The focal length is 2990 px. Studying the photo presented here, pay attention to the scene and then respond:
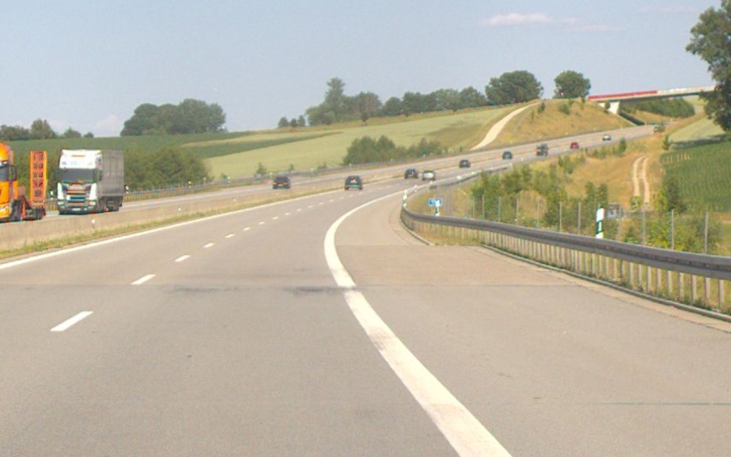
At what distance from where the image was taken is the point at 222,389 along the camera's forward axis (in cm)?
2375

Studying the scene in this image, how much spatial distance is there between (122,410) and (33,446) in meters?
3.22

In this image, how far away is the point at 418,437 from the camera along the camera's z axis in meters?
19.1

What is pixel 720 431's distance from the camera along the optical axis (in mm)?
19559

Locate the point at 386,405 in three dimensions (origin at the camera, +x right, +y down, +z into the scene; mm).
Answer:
(157, 1303, 22174)

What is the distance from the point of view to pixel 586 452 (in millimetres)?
17987

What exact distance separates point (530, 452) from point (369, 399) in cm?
490

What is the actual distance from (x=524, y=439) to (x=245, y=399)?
4.04 metres

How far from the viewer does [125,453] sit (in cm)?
1765

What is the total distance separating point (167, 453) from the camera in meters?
17.7

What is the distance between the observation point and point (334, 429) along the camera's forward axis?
19.5m

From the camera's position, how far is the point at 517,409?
2147 cm

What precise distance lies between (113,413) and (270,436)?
7.25ft

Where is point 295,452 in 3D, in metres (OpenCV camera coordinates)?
(-0.42, 1.32, 17.78)

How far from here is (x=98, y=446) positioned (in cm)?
1811

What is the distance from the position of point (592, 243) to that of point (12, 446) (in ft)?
148

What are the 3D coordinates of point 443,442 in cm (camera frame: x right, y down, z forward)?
(48, 132, 1859)
